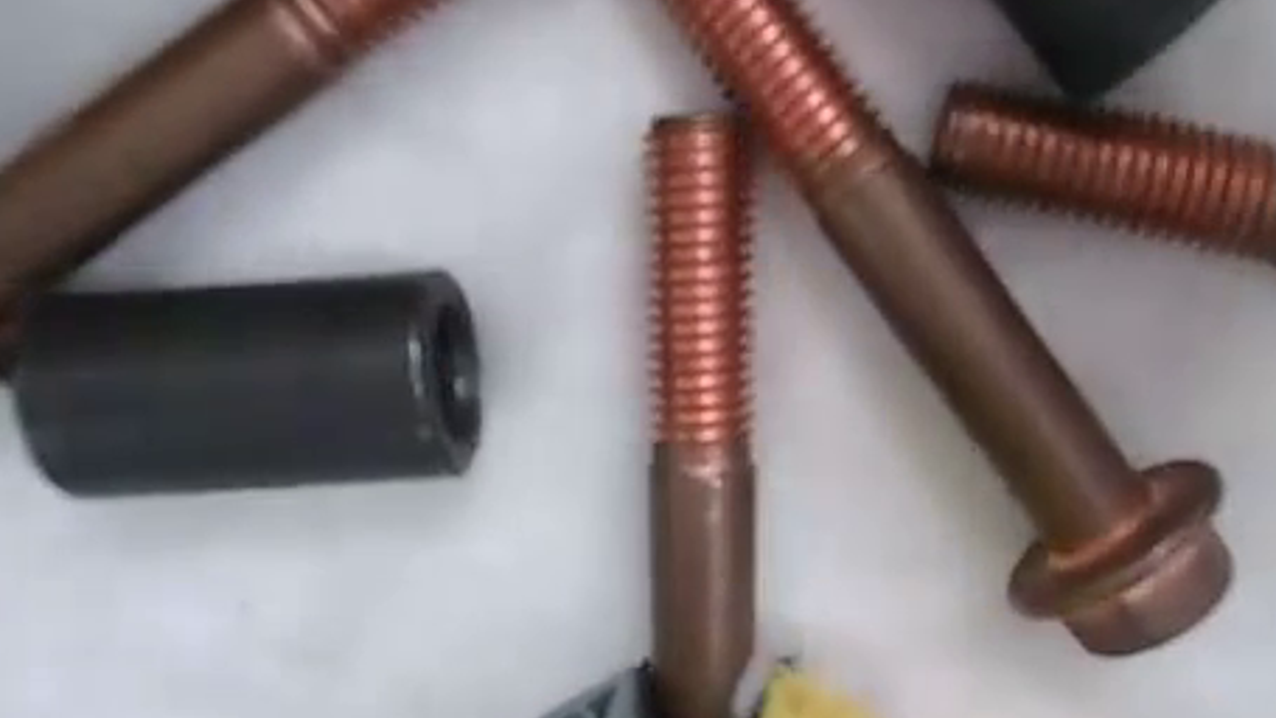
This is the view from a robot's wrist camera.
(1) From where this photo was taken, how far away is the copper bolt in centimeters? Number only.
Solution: 11.2
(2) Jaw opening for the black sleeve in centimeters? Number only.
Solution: 1.7
